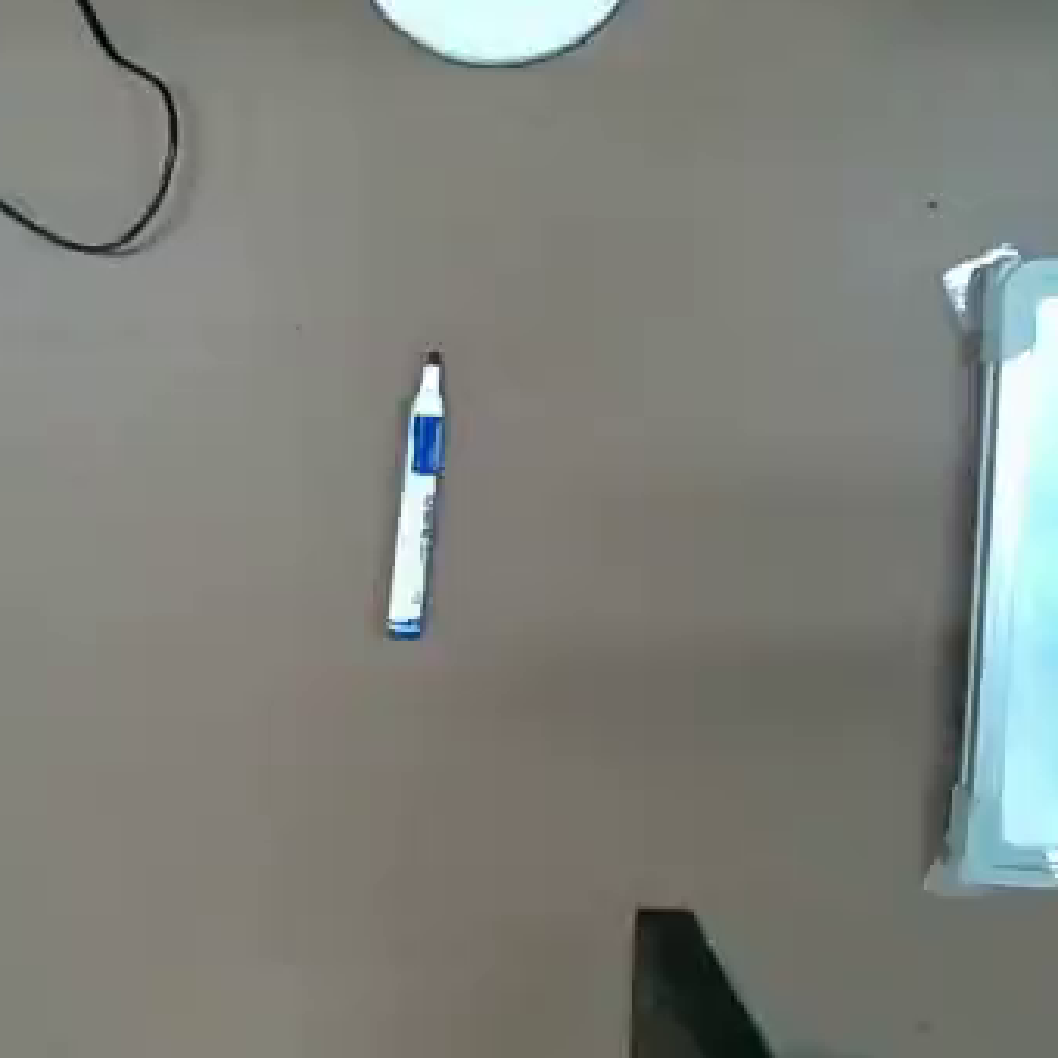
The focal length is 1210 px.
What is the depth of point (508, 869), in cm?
60.0
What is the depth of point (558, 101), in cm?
56.0
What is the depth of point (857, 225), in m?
0.559
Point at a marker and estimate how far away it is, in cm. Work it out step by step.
Location: (424, 421)
Edges: (403, 637), (435, 353)
Size in pixels = √((435 − 403)² + (637 − 353)²) = 286 px
True size ≈ 13.6 cm
Depth = focal length × true size ÷ size in pixels = 1210 × 13.6 ÷ 286 = 57.5 cm
